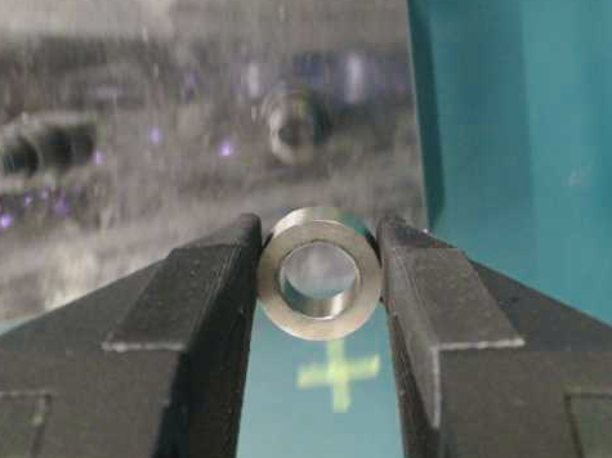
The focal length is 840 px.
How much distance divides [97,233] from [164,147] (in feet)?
0.106

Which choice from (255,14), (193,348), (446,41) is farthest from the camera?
(446,41)

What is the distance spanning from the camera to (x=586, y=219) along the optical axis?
0.895 feet

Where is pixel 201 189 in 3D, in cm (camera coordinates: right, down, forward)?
(-3.0, -1.1, 24.3)

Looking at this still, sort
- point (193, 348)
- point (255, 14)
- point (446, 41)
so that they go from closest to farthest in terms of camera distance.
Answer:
point (193, 348), point (255, 14), point (446, 41)

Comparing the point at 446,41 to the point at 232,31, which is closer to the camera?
the point at 232,31

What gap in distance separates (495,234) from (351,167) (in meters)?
0.061

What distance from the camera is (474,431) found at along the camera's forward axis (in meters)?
0.082

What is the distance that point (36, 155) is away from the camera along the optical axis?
20.4cm

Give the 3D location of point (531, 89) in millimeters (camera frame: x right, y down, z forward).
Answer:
(72, -44, 264)

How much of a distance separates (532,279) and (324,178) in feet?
0.275

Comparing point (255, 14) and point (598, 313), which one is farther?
point (598, 313)

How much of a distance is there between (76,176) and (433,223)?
0.368ft

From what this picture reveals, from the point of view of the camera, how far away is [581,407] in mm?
79

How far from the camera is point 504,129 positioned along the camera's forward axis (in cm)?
26.6

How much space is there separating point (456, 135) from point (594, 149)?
0.045 m

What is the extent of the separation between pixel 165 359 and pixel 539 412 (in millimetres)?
39

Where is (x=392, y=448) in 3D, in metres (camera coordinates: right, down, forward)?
(0.030, 0.075, 0.287)

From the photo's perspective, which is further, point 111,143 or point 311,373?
point 311,373

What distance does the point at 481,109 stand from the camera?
0.265 m

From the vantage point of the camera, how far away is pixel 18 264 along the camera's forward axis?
246mm

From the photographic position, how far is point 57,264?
0.246 metres

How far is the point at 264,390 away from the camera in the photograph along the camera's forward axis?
0.281 meters
